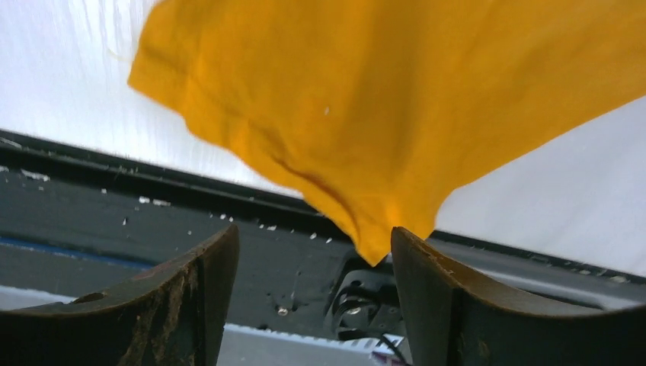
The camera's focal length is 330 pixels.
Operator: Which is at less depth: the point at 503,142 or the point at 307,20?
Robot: the point at 307,20
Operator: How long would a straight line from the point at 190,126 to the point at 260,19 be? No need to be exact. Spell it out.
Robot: sixty millimetres
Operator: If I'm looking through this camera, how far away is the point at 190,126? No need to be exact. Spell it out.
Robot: one hundred fifty-five millimetres
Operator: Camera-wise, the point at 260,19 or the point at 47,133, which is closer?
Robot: the point at 260,19
